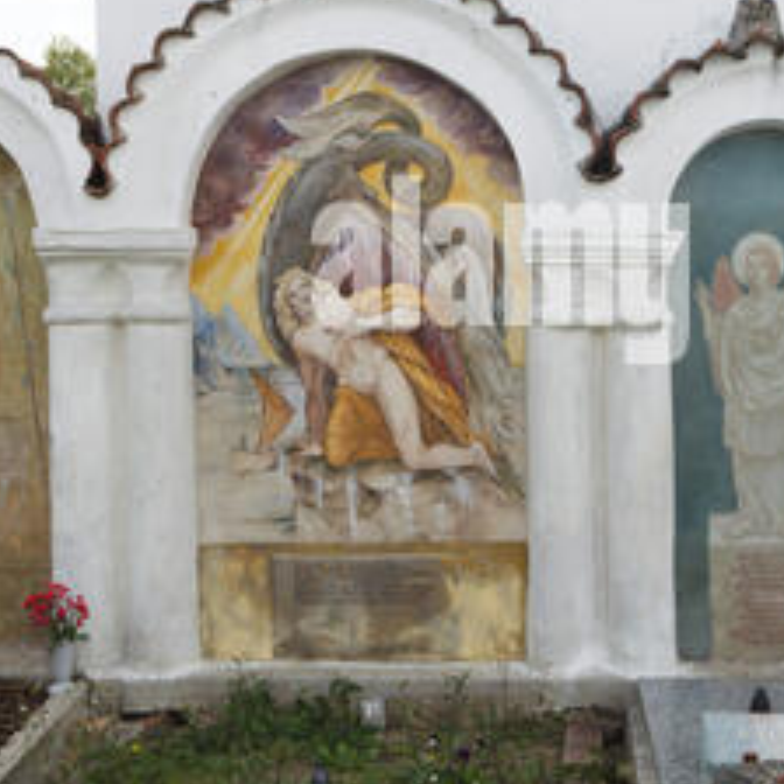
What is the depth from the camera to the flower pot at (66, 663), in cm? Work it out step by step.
Edges: (65, 640), (60, 692)
True size parallel to the image plane ≈ 39.8 cm
Apparent size = √((65 − 60)² + (692 − 640)²) = 52 px
Focal length ≈ 1410 px
Distance = focal length × true size / apparent size = 1410 × 39.8 / 52 = 1079.2 cm
